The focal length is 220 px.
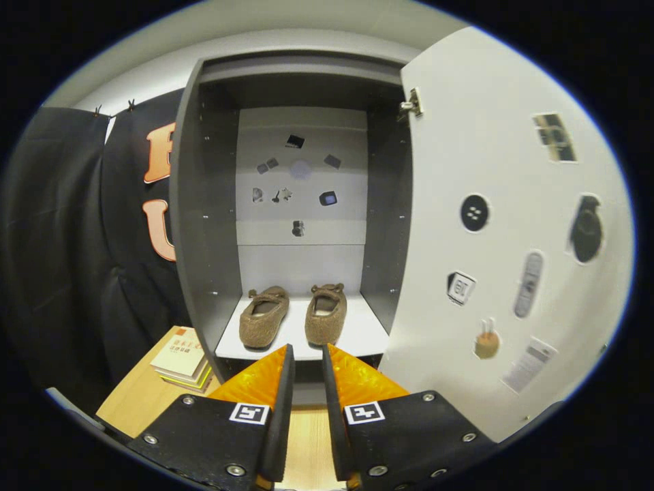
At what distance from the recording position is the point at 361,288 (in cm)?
61.9

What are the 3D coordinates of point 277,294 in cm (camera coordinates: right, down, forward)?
(-10.5, 12.1, 45.8)

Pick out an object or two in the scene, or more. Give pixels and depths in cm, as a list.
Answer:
- smooth matt shelf (366, 334): 42.0 cm

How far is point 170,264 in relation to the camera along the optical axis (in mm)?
699

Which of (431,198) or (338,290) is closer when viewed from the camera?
(431,198)

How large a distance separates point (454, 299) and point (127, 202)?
41.52 inches

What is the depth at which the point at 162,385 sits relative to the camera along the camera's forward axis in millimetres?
402

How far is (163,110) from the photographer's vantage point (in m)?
0.539

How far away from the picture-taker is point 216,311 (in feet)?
1.226

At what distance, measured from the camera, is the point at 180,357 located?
0.457 metres

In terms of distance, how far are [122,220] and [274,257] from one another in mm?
717

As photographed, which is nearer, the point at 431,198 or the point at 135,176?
the point at 431,198

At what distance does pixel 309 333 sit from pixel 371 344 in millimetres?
124

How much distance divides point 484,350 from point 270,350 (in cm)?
33.3

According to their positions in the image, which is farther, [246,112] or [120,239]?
[120,239]

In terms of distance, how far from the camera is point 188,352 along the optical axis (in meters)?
0.486

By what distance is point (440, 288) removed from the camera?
0.777ft

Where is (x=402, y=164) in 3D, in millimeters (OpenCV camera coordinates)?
(135, -162, 352)
